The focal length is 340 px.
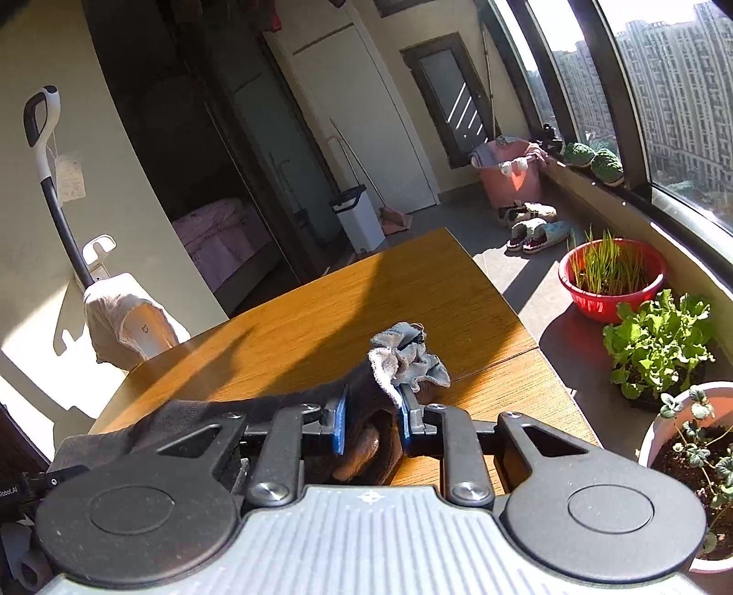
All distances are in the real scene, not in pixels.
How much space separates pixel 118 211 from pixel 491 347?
1029mm

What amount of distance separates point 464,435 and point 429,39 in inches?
101.79

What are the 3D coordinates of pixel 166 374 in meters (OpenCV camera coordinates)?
(-0.294, 0.090, 0.424)

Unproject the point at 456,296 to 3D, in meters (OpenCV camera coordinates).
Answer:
(0.071, -0.012, 0.281)

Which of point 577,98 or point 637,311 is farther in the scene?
point 577,98

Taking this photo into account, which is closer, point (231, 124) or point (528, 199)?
point (231, 124)

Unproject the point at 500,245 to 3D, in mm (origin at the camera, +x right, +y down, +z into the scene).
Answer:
(603, -309, 1489)

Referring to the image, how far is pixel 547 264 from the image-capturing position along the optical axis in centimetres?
119.8

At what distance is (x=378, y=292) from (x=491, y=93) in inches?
91.11

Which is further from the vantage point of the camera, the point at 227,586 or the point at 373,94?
the point at 373,94

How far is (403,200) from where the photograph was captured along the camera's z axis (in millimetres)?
2416

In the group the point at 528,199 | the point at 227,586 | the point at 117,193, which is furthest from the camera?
the point at 528,199

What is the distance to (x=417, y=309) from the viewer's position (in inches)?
11.44

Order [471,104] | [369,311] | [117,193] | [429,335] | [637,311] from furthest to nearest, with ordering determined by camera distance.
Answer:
[471,104], [117,193], [637,311], [369,311], [429,335]

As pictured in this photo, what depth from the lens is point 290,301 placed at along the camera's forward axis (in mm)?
435

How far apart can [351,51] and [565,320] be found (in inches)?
87.84

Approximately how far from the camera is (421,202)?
242.1cm

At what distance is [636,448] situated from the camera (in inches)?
18.97

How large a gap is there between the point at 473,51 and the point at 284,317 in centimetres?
239.3

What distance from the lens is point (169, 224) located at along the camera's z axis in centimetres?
94.1

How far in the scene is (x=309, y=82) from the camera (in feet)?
6.78

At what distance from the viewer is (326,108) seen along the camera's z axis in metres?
2.15

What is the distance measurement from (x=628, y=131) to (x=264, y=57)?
94.99 inches
